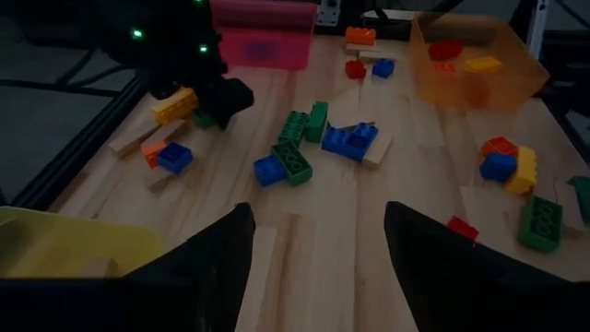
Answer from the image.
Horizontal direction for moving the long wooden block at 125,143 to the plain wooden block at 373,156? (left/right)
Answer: Right.
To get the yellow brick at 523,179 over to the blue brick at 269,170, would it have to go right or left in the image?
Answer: Left.
